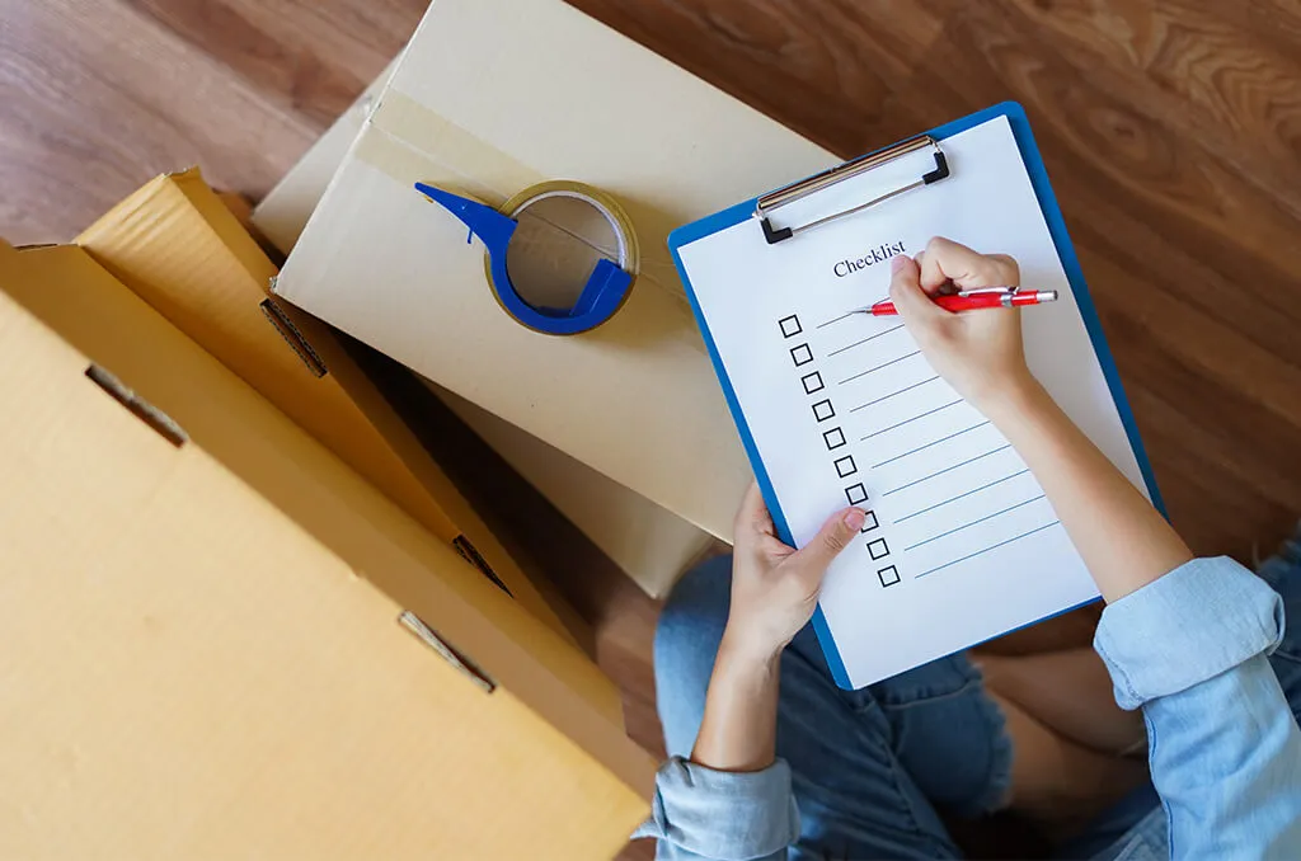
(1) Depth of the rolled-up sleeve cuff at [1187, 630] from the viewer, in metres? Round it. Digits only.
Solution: 0.68
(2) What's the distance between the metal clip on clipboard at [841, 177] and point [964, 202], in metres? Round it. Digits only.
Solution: 0.08
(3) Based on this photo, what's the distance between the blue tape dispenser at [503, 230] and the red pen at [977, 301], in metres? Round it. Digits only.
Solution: 0.30
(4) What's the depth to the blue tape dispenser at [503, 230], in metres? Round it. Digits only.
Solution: 0.73
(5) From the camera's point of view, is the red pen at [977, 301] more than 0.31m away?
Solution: Yes
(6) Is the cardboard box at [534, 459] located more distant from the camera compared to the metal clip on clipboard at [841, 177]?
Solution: Yes
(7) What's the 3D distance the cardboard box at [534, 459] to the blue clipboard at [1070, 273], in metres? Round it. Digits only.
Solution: 0.46
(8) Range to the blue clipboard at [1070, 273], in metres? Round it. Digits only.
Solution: 0.71
